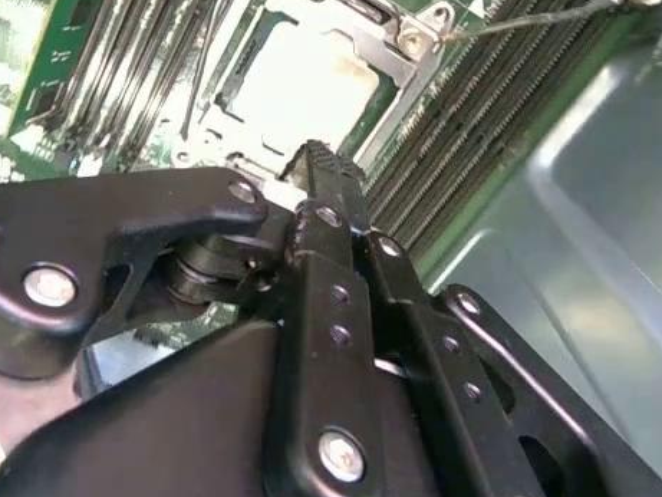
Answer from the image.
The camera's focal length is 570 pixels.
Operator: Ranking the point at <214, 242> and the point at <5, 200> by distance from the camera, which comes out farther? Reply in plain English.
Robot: Of the pair the point at <214, 242> and the point at <5, 200>, the one farther out is the point at <214, 242>.
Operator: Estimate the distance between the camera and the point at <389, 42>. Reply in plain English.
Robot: The distance from the camera to the point at <389, 42> is 19.9 centimeters.
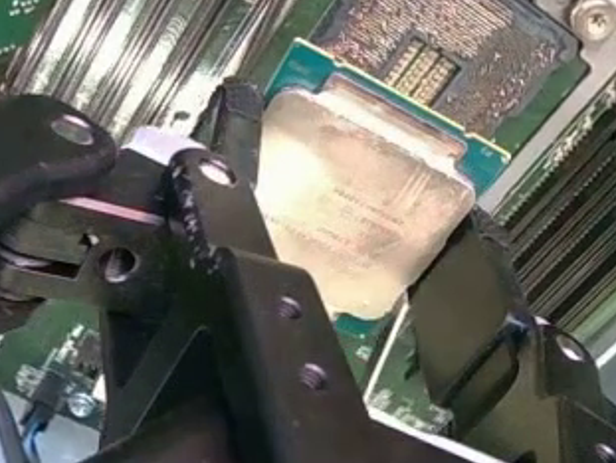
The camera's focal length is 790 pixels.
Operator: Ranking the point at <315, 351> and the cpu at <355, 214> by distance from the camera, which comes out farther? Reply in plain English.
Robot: Of the pair the point at <315, 351> and the cpu at <355, 214>, the one farther out is the cpu at <355, 214>.
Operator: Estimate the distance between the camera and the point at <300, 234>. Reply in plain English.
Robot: The distance from the camera to the point at <300, 234> is 14.7 centimeters.
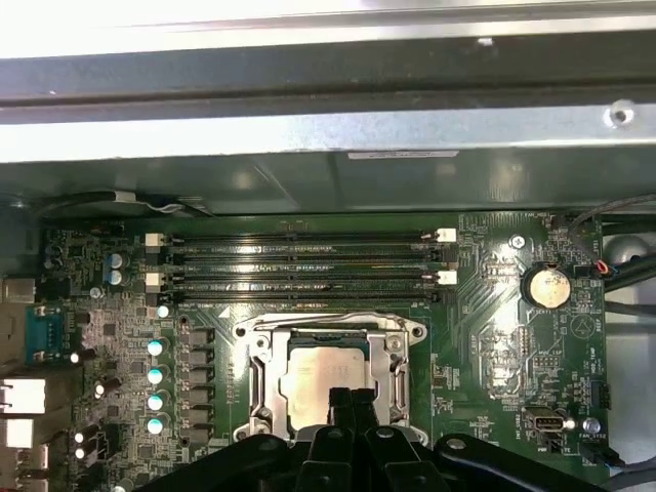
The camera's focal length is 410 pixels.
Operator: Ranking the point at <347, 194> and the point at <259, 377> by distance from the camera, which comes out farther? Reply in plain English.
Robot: Of the pair the point at <347, 194> and the point at <259, 377>, the one farther out is the point at <259, 377>.
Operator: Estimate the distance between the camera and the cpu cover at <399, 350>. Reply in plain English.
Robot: The distance from the camera to the cpu cover at <399, 350> is 20.8 centimeters.
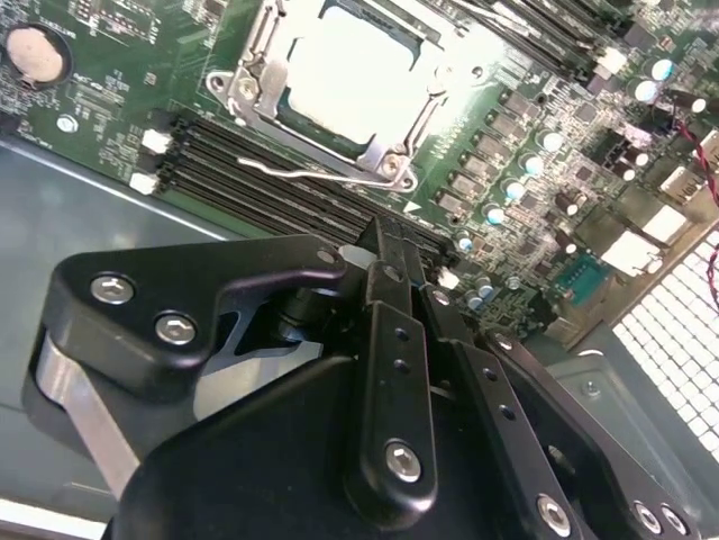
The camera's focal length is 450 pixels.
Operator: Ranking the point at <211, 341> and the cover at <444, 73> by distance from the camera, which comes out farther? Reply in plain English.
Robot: Of the pair the point at <211, 341> and the cover at <444, 73>, the one farther out is the cover at <444, 73>.
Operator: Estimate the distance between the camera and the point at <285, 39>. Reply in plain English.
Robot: The distance from the camera to the point at <285, 39> is 17.3 centimeters.
